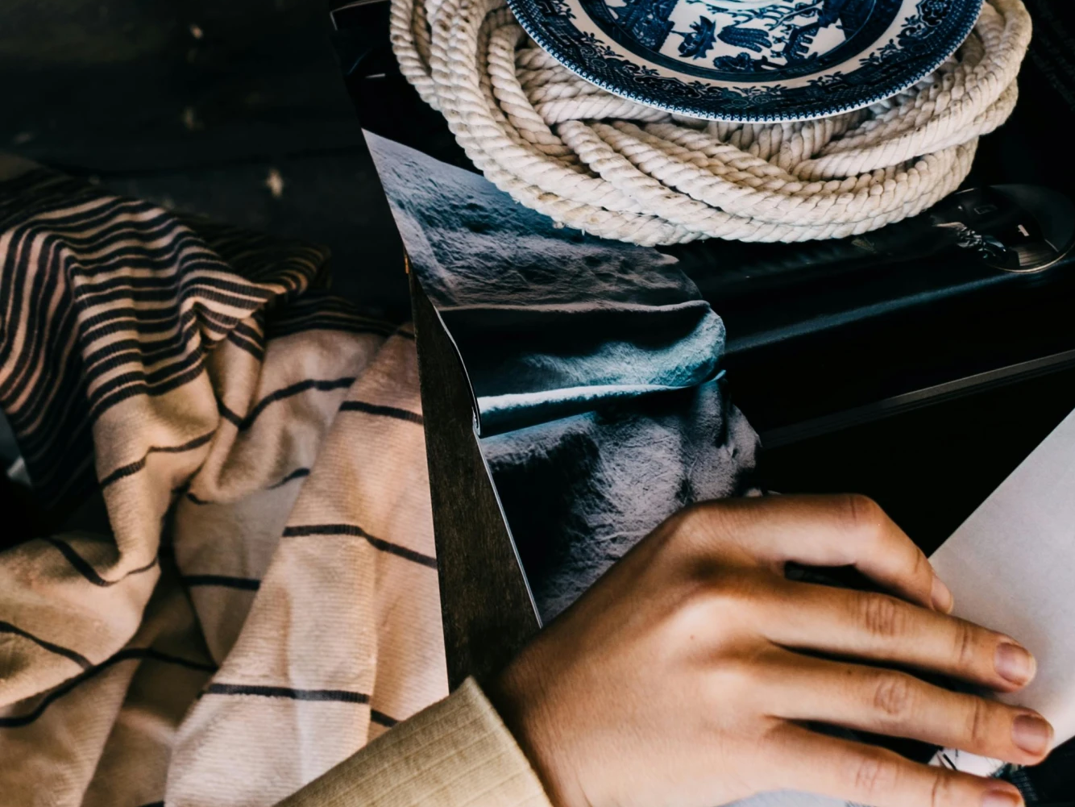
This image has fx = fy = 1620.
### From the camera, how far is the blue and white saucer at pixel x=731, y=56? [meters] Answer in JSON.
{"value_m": 0.475}

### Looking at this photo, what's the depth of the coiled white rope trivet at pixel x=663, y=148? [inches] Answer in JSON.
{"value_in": 18.3}

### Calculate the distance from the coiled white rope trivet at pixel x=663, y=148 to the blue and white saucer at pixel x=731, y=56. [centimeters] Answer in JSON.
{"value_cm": 3.6}

